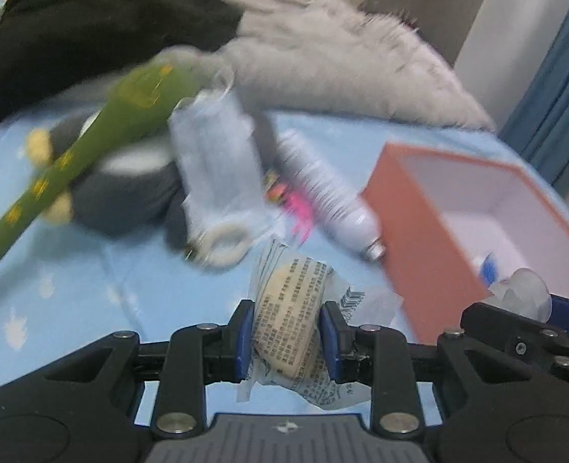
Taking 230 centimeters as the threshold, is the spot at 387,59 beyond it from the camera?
no

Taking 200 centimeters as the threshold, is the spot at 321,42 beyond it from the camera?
no

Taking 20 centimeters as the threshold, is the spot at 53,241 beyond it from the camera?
yes

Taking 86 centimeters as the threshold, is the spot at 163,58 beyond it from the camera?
no

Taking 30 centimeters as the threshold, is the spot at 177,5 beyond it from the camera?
yes

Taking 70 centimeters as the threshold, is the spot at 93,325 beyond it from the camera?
no

